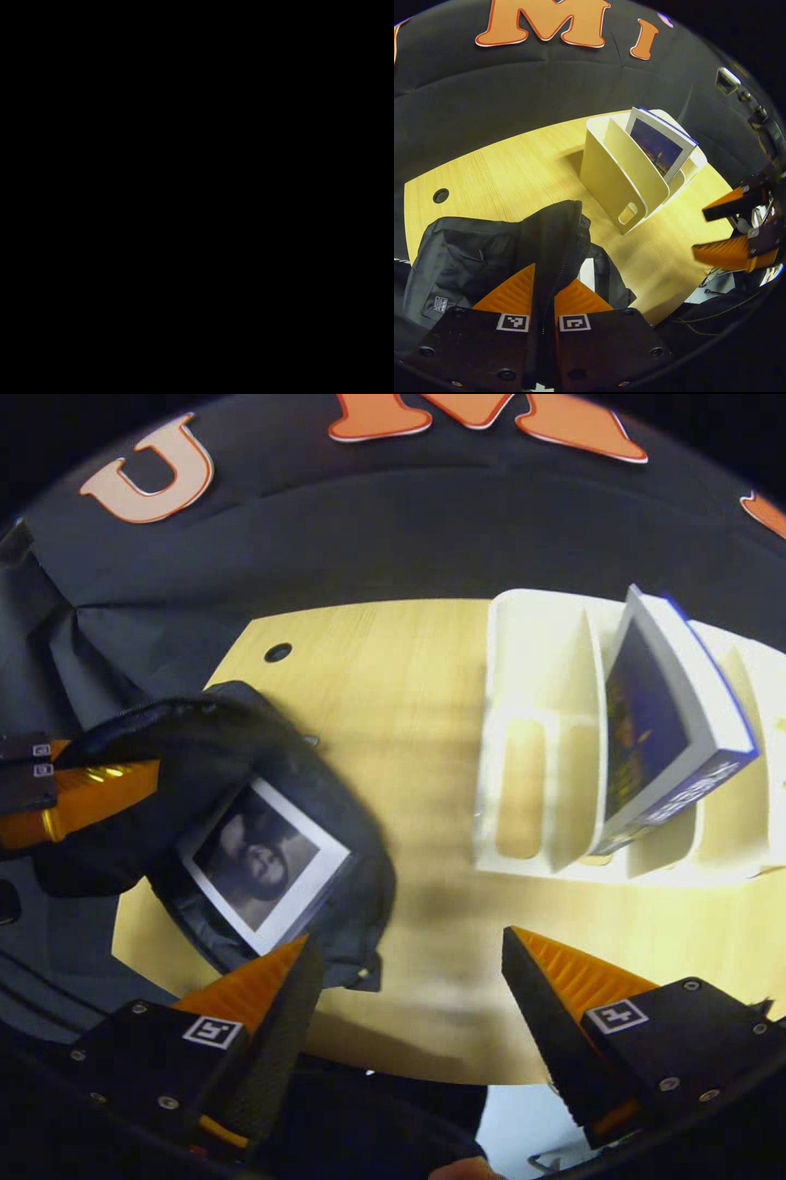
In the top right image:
Question: How do the spot at pixel <427, 240> and the spot at pixel <414, 193> compare, which is closer to the camera?
Answer: The spot at pixel <427, 240>

Question: How do the black fabric schoolbag at <473, 255> and the spot at pixel <533, 303> compare, which is closer to the camera?
Answer: The spot at pixel <533, 303>

Question: How do the spot at pixel <578, 193> and the spot at pixel <453, 271> compare, which is closer to the camera?
Answer: The spot at pixel <453, 271>

Question: How do the spot at pixel <506, 270> and the spot at pixel <527, 321> compare, which is closer to the camera?
Answer: The spot at pixel <527, 321>

Question: How far is it from the black fabric schoolbag at <473, 255> over to the spot at pixel <527, 321> (metres)? No need to be exact.
Answer: 0.29 m

